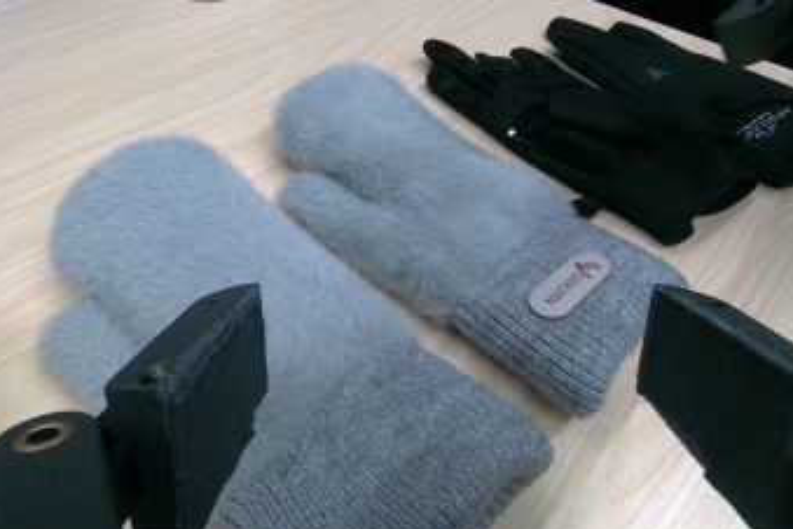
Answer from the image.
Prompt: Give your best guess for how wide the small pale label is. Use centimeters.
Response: I'd estimate 1.5 centimetres.

